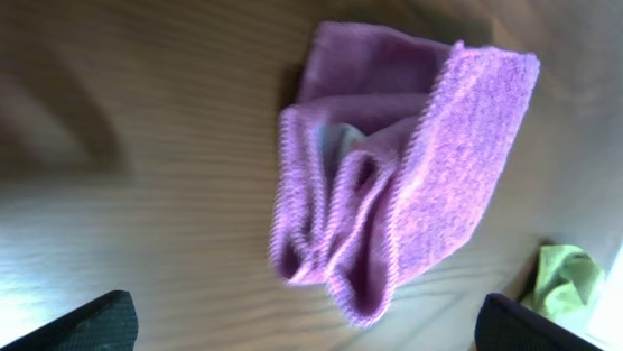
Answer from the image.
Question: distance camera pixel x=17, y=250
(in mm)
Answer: 112mm

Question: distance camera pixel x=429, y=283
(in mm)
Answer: 284mm

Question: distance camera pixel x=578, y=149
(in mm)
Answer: 408mm

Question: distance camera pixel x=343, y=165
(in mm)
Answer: 138mm

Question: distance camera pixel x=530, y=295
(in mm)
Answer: 433mm

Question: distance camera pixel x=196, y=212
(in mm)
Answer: 146mm

